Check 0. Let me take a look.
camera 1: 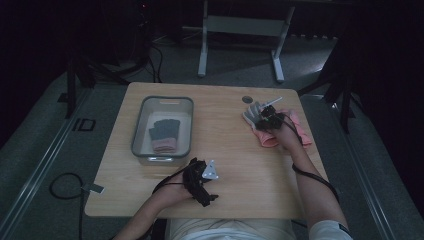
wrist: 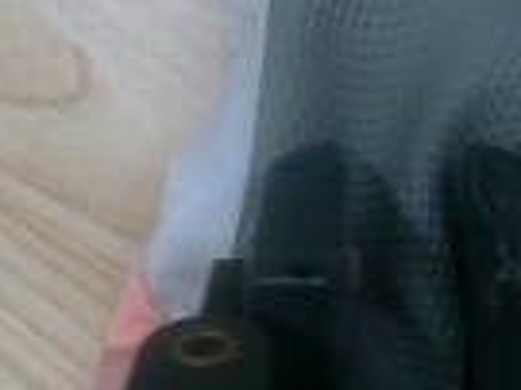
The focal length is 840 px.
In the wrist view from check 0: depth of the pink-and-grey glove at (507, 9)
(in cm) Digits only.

10.5

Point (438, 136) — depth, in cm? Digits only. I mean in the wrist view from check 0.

10.1

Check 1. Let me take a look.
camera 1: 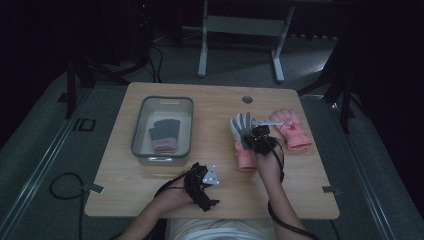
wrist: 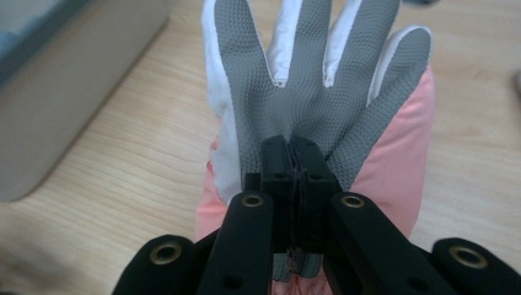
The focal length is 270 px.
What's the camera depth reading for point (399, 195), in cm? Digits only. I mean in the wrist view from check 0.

9.8

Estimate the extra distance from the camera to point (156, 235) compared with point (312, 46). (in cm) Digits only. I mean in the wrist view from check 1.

6.9

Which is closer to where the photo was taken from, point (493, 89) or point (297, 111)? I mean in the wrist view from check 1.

point (297, 111)

